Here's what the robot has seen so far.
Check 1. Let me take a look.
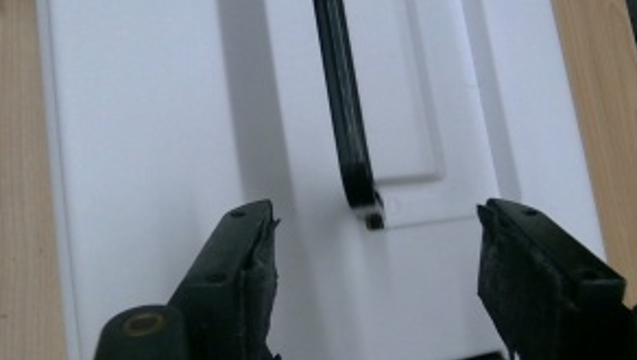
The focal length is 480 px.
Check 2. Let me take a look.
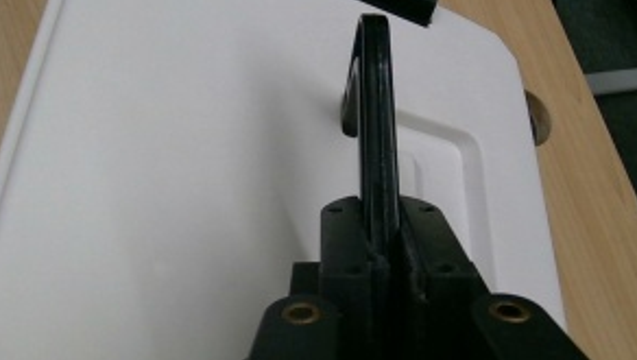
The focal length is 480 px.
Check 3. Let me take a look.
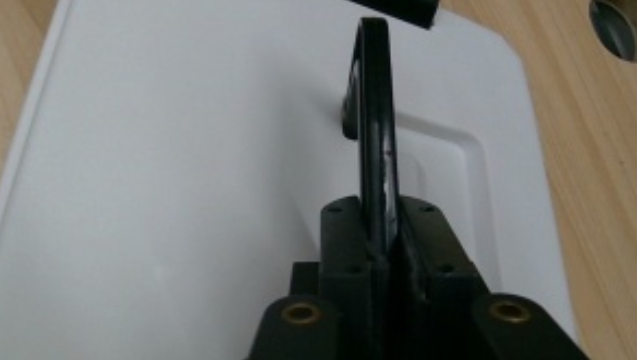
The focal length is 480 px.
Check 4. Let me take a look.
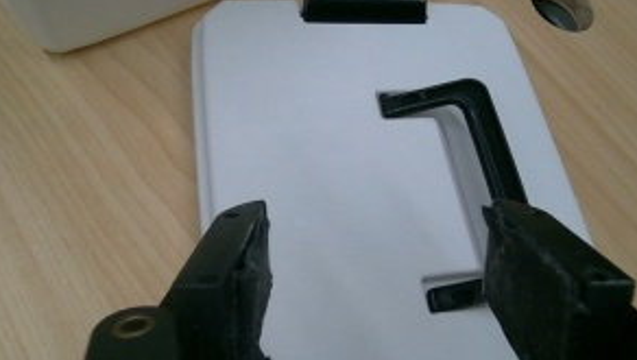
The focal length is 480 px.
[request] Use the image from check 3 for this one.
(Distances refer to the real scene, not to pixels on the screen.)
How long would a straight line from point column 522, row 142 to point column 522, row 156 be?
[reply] Roughly 0.7 cm
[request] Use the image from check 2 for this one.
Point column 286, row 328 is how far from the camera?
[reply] Roughly 6.8 cm
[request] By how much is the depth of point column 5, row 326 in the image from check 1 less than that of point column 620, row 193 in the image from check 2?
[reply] 15.6 cm
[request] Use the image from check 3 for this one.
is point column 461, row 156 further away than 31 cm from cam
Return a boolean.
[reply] False
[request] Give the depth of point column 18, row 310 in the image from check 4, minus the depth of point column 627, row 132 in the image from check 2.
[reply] -118.5 cm
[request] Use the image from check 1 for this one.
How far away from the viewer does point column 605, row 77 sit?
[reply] Roughly 38.0 cm
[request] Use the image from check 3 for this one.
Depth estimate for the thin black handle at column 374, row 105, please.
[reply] Roughly 11.3 cm
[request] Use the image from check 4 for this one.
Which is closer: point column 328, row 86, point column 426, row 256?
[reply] Point column 426, row 256
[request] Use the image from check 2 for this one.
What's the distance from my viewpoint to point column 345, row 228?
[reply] Roughly 9.5 cm
